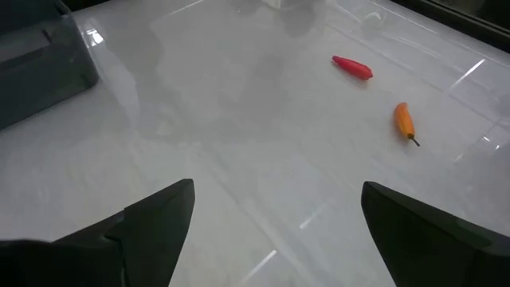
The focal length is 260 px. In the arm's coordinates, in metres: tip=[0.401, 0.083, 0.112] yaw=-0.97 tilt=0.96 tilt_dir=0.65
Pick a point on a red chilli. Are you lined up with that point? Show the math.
Red chilli: at (352, 67)
Where the gripper would land, going straight down: (279, 252)
Offset right in the image ≈ 0.103 m
Offset up in the image ≈ 0.219 m
Image right, in the arm's axes = (cos(yaw), sin(yaw)) = (cos(-0.97), sin(-0.97)) = (0.565, -0.825)
Image up, in the arm's axes = (-sin(yaw), cos(yaw)) = (0.825, 0.565)
Move = offset right · image right + offset up · image up = 0.103 · (0.565, -0.825) + 0.219 · (0.825, 0.565) = (0.239, 0.039) m
New position = tip + move = (0.401, 0.083) + (0.239, 0.039) = (0.640, 0.122) m
Length of the move = √(0.239² + 0.039²) = 0.242 m
Lined up (within 0.02 m)? 0.242 ≥ 0.02, so no
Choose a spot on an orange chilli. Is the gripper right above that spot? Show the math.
Orange chilli: at (405, 122)
Where the gripper would land, going straight down: (279, 252)
Offset right in the image ≈ 0.141 m
Offset up in the image ≈ 0.129 m
Image right, in the arm's axes = (cos(yaw), sin(yaw)) = (cos(-0.97), sin(-0.97)) = (0.565, -0.825)
Image up, in the arm's axes = (-sin(yaw), cos(yaw)) = (0.825, 0.565)
Move = offset right · image right + offset up · image up = 0.141 · (0.565, -0.825) + 0.129 · (0.825, 0.565) = (0.186, -0.043) m
New position = tip + move = (0.401, 0.083) + (0.186, -0.043) = (0.587, 0.040) m
Length of the move = √(0.186² + (-0.043)²) = 0.191 m
Lined up (within 0.02 m)? 0.191 ≥ 0.02, so no
